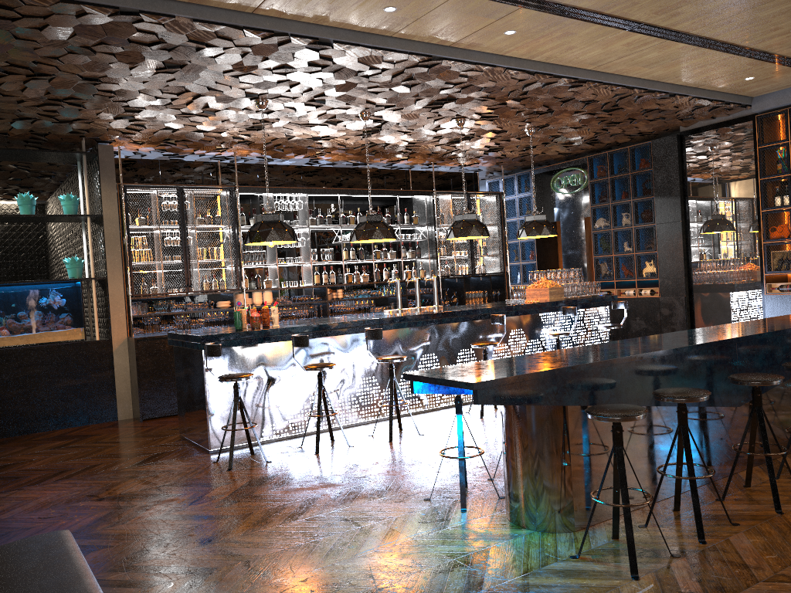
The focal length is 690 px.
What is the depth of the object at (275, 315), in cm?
723.7
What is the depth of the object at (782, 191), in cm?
945.4
